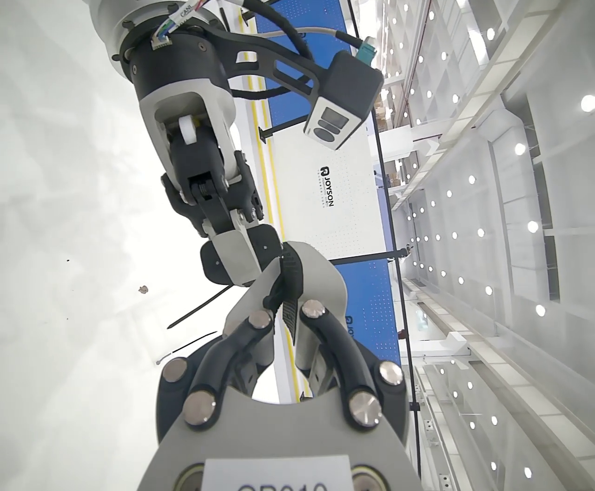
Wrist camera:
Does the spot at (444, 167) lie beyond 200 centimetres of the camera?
Yes

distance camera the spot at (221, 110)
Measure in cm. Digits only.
12.1

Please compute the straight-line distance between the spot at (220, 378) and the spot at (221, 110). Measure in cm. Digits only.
12.3

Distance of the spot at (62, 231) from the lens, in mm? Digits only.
234

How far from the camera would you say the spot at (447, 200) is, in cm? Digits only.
483.9

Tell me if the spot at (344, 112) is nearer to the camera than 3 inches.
No

